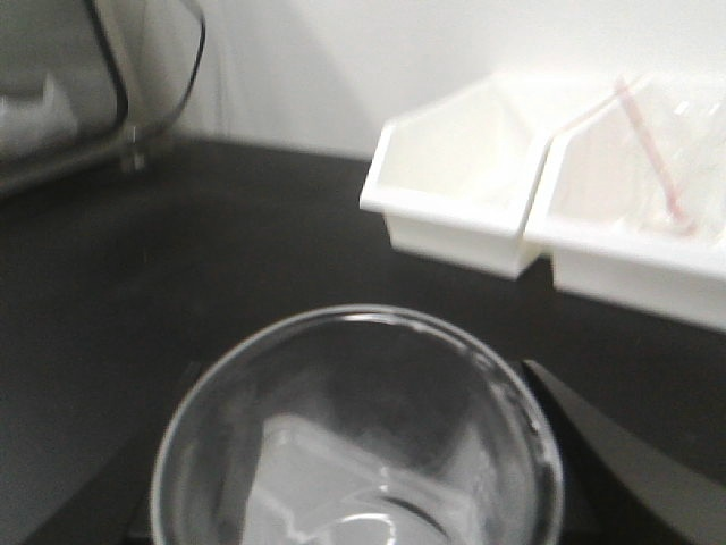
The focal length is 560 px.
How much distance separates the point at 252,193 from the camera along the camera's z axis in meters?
0.735

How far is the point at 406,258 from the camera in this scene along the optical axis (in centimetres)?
50.3

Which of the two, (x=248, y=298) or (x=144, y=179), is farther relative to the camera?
(x=144, y=179)

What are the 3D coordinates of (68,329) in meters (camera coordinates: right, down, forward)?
(-0.249, 0.064, 0.479)

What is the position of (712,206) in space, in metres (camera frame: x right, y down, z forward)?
(0.277, -0.038, 0.448)

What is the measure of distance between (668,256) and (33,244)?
671 millimetres

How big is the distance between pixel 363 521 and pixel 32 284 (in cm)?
57.1

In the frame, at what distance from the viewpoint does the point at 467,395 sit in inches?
4.18

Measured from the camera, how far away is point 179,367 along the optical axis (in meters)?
0.406

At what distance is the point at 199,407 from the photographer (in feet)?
0.313

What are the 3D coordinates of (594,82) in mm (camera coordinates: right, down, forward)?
(223, -165, 543)

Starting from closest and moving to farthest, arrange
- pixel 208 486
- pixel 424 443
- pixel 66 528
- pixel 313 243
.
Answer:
1. pixel 66 528
2. pixel 208 486
3. pixel 424 443
4. pixel 313 243

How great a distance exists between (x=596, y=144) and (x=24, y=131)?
0.780m

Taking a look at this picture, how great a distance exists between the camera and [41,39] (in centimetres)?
79.5

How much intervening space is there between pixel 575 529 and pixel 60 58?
0.927m

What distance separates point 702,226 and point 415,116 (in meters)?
0.255

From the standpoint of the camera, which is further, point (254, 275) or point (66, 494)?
point (254, 275)

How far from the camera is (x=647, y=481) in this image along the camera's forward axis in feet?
0.240

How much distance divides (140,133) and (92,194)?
0.138 m

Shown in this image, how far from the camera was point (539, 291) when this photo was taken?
426mm

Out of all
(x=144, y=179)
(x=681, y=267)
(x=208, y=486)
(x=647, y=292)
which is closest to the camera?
(x=208, y=486)

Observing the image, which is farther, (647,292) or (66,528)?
(647,292)

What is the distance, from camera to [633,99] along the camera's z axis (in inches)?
18.63
